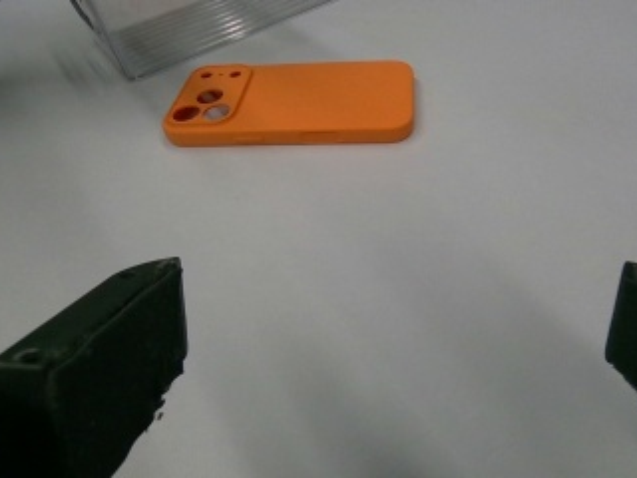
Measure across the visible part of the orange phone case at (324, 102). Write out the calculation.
Real span ≈ 14.8 cm
Opposite edges: (173, 105), (412, 101)
Span in pixels = √((412 - 173)² + (105 - 101)²) = 239 px
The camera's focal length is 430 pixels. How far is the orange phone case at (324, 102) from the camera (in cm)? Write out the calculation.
Depth = focal length × real span / span in pixels = 430 × 14.8 / 239 = 26.6 cm
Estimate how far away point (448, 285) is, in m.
0.187
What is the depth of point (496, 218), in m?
0.208
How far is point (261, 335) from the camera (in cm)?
18.0
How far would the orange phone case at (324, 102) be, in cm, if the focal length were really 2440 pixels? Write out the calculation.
Depth = focal length × real span / span in pixels = 2440 × 14.8 / 239 = 151.1 cm
